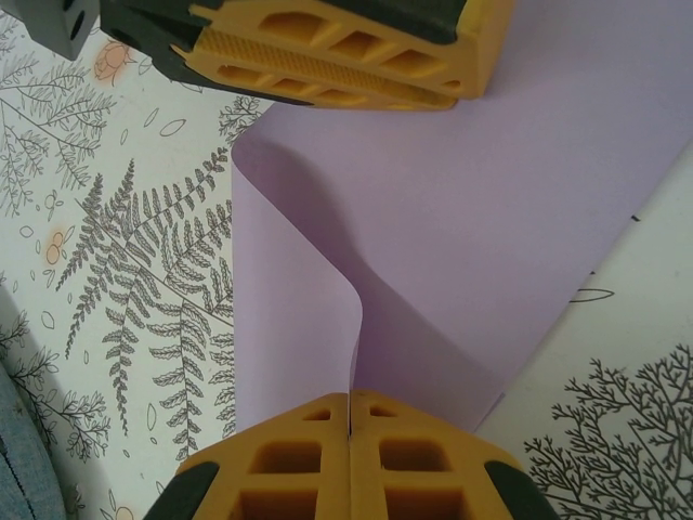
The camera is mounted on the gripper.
Input: In terms of depth, which comes first from the camera: pixel (68, 311) or pixel (454, 348)? Tell me briefly.
Output: It's pixel (454, 348).
Input: Pixel (230, 105) is it farther from camera than pixel (632, 360)?
Output: Yes
Input: Along the viewing direction, how far away is pixel (544, 325)? Tell me briefly.
Output: Roughly 0.090m from the viewpoint.
Input: camera to pixel (74, 17) distance pls
Tell me briefly.
Output: Maybe 0.082m.
